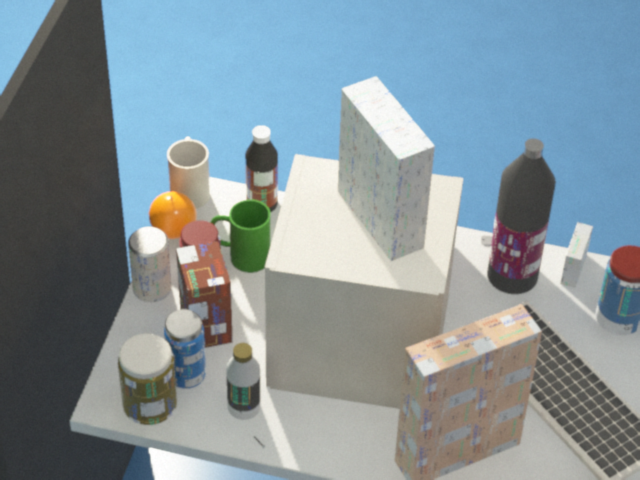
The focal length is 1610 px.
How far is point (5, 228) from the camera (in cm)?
243.5
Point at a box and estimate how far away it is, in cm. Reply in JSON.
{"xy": [466, 394], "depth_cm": 234.2}
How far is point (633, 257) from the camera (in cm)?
259.7
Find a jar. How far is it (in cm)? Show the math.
Pixel: (147, 379)
Edges: (120, 381), (174, 377)
Apparent span = √((174 - 120)² + (381 - 377)²) = 54 px
True span ≈ 8.2 cm
Distance = focal length · true span / apparent span = 1610 · 8.2 / 54 = 244.5 cm
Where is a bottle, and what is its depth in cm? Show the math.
Pixel: (243, 383)
Edges: (227, 382), (259, 380)
Apparent span = √((259 - 227)² + (382 - 380)²) = 32 px
True span ≈ 4.9 cm
Distance = focal length · true span / apparent span = 1610 · 4.9 / 32 = 246.5 cm
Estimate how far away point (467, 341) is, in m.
2.299
